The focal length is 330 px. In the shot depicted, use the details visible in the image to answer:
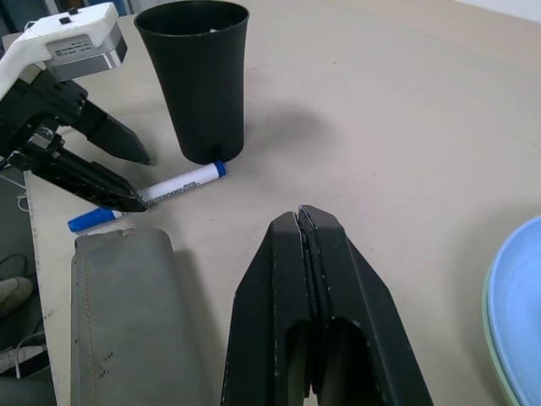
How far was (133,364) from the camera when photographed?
0.499ft

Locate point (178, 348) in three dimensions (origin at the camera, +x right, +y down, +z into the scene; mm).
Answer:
(-43, 73, 161)

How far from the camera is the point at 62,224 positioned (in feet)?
0.828

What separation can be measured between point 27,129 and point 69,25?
0.067 m

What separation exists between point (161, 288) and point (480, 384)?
0.569 ft

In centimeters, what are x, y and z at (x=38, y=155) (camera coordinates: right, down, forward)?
(-14.3, -2.8, 20.7)

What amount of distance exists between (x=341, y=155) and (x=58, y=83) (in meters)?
0.226

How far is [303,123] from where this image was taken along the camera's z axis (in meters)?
0.345

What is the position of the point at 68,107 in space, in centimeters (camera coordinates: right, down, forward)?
(-12.8, -5.9, 21.4)

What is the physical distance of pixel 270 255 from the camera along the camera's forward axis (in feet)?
0.241

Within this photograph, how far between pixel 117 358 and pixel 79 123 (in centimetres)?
19.5

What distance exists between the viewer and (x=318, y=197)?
26.6cm

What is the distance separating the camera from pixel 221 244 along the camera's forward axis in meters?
0.235

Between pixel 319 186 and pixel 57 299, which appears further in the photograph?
pixel 319 186

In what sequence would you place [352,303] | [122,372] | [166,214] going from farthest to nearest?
[166,214]
[122,372]
[352,303]

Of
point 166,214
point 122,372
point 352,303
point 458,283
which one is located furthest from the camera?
point 166,214

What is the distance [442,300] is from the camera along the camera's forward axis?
19.9cm

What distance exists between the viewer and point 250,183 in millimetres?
280

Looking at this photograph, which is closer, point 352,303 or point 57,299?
point 352,303

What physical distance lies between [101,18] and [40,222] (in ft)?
0.519

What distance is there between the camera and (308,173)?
288 millimetres

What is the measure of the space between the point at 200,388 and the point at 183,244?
107 mm

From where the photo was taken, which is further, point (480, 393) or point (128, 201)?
point (128, 201)
